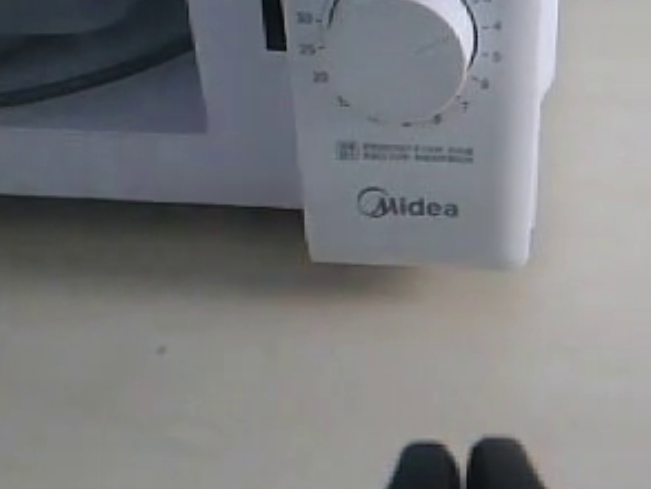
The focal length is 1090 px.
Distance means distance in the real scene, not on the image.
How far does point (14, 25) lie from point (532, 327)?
24.3 cm

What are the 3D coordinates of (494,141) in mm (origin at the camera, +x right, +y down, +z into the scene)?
(54, -34, 350)

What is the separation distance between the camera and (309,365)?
0.386 meters

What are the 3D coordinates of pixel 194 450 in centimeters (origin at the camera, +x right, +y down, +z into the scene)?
(-4.1, 6.5, 36.0)

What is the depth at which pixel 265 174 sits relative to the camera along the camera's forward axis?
16.47 inches

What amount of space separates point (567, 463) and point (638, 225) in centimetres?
13.3

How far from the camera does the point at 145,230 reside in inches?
18.04

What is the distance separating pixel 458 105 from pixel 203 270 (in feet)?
0.450

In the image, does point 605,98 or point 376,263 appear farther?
point 605,98

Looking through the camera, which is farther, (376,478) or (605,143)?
(605,143)

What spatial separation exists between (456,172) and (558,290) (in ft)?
0.249

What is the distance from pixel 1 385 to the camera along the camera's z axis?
392 mm

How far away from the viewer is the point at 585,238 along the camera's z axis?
0.430m

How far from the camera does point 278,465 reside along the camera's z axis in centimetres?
35.0

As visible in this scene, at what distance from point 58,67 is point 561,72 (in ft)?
0.792

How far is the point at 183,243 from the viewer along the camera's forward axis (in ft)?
1.474

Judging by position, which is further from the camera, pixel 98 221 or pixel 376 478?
pixel 98 221

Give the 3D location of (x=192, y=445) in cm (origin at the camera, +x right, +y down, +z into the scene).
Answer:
(-4.2, 6.4, 36.2)

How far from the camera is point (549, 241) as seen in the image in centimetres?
43.1

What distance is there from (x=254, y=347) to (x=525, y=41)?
14.7cm

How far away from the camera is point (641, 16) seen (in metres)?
0.585
